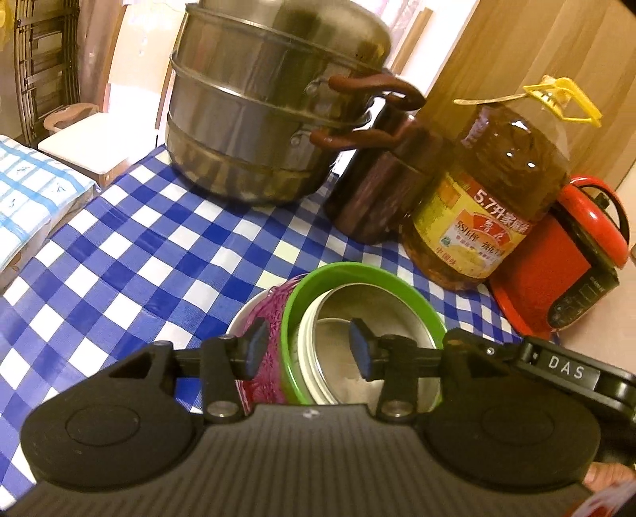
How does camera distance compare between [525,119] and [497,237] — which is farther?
[497,237]

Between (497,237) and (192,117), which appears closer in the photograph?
(192,117)

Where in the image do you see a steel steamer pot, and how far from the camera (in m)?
(269, 102), 0.264 m

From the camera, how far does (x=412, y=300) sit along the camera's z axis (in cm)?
23.6

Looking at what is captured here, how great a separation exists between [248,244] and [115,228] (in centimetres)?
15.5

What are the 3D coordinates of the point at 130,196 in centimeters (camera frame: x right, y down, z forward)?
(-21.8, -6.7, 30.7)

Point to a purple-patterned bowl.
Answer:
(273, 317)

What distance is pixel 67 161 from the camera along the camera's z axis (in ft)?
2.337

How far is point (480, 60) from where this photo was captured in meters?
0.335

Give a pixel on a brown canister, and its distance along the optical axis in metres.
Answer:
[382, 187], 0.375 metres

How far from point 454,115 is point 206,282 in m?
0.420

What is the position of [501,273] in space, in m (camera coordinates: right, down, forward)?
(0.345, 0.039, 0.452)

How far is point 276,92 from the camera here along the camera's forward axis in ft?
0.844

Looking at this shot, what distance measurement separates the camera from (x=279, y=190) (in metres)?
0.360

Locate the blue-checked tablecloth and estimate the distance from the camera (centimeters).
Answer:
(119, 247), 26.1 centimeters

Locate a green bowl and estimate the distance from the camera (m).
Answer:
(342, 271), 0.222 m

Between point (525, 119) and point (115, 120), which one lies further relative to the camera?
point (115, 120)

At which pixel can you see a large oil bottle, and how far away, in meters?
(492,178), 0.302 meters

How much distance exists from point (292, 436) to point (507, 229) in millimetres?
376

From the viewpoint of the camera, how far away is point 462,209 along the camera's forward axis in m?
0.341

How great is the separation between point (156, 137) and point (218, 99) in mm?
975

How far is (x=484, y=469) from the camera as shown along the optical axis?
3.6 cm

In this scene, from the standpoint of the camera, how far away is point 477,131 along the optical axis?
1.008 ft
